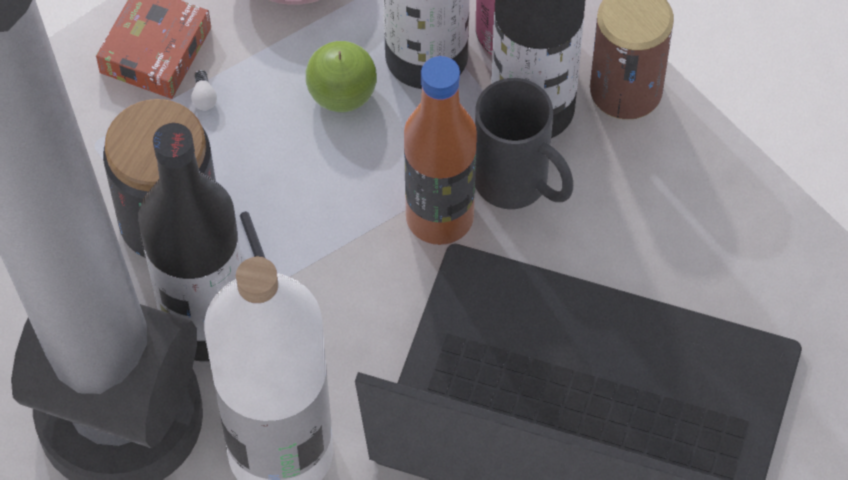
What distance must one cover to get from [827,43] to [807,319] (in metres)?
1.105

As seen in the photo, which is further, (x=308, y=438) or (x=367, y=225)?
(x=367, y=225)

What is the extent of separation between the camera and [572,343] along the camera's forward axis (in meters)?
2.038

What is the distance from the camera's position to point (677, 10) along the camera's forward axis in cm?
312.7

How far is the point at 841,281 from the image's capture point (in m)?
2.079

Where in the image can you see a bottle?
(270, 375)

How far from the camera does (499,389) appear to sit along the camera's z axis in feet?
6.621

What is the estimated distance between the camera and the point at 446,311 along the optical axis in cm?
205.3

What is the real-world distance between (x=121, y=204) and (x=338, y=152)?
0.221 metres

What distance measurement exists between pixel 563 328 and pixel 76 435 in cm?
41.8

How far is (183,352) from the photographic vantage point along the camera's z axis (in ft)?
6.308

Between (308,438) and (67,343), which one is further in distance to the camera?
(308,438)

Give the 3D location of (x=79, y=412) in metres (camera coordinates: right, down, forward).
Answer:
(-0.271, 0.135, 1.894)

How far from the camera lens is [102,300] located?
5.709 feet

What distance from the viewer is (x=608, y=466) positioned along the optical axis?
1805mm

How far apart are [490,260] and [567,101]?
15.8 cm

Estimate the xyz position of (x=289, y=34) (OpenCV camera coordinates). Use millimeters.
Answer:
(-123, -188, 2204)

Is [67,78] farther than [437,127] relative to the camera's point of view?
Yes
